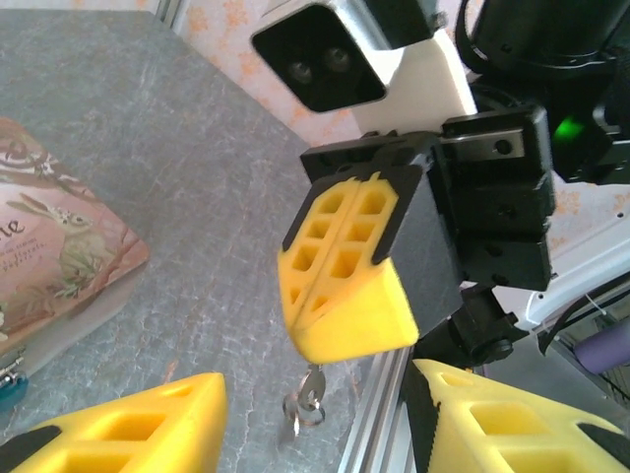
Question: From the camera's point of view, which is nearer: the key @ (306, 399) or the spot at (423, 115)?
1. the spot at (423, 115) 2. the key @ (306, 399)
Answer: 1.

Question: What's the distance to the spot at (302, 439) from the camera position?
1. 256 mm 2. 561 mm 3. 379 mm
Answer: 3.

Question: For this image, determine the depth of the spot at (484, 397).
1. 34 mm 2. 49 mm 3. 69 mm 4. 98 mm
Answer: 3.

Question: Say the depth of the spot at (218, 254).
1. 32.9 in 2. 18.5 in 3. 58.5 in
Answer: 2.

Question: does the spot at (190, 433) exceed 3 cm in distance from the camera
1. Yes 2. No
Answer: 1.

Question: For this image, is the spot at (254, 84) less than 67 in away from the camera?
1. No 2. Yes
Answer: 2.

